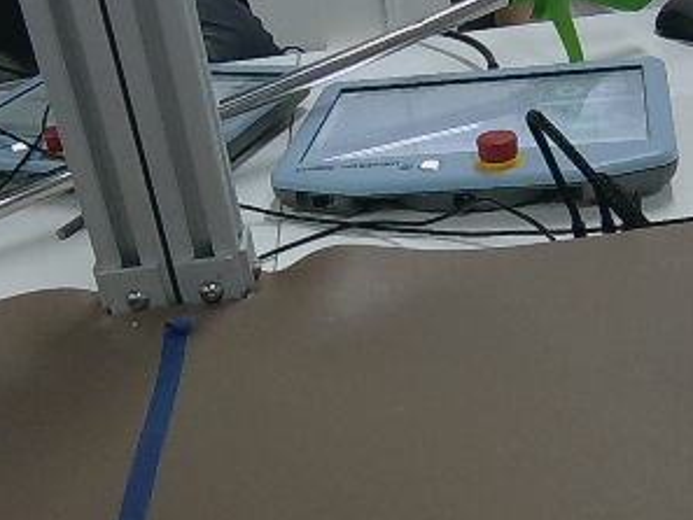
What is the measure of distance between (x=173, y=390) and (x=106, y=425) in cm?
3.0

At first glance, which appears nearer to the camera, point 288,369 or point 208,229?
point 288,369

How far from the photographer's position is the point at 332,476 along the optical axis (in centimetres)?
37.7

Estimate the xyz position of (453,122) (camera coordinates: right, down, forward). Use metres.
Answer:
(0.087, -0.111, 0.874)

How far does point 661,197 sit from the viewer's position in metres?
0.774

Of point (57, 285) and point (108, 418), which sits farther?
point (57, 285)

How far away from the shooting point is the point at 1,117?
1.032m

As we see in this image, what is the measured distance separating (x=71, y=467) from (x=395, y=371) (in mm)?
128

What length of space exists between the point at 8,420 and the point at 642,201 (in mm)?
493

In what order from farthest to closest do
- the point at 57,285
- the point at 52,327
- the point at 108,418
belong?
the point at 57,285, the point at 52,327, the point at 108,418

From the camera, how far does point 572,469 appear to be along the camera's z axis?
361 mm

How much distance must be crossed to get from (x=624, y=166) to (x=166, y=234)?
1.297 ft

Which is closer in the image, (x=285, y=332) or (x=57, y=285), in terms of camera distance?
(x=285, y=332)

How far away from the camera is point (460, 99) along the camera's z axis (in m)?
0.918

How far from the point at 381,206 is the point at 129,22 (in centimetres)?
39.1

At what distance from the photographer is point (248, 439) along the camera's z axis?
0.404 m

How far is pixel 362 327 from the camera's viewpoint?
46.1 cm

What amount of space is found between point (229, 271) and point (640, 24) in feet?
2.532

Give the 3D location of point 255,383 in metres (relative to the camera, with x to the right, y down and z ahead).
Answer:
(-0.036, 0.050, 0.435)

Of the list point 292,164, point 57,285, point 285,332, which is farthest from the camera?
point 292,164

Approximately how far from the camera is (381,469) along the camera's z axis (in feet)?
1.235

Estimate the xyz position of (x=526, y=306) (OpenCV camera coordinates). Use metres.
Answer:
(0.077, 0.020, 0.458)

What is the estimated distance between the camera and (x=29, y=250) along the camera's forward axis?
838 mm
